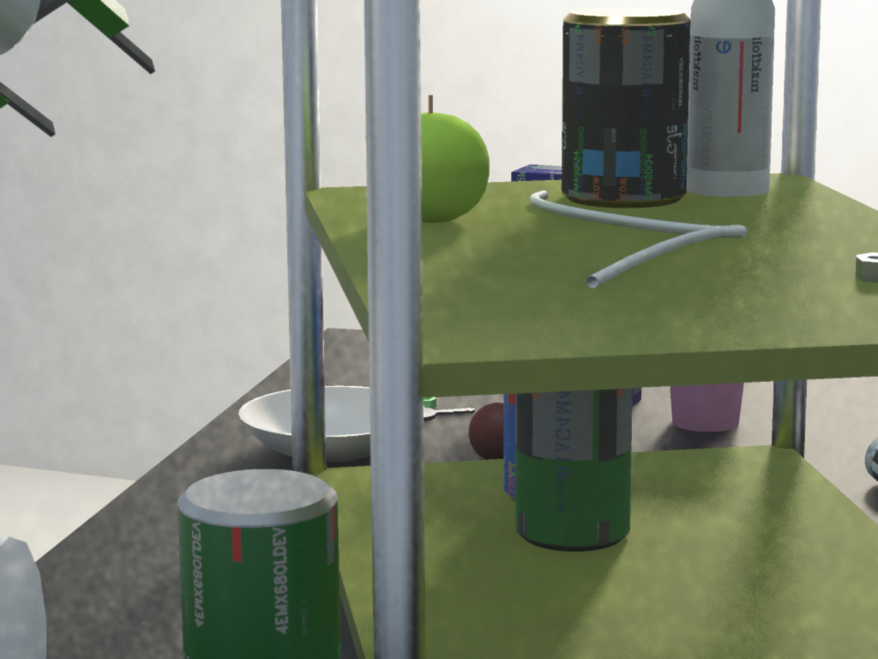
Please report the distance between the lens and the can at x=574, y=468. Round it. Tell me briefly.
It's about 110 cm away.
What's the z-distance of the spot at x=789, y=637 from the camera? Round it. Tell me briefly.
Roughly 99 cm from the viewpoint.
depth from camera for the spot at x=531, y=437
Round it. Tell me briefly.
It's 110 cm away.
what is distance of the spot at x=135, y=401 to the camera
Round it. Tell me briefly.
402 cm, roughly.
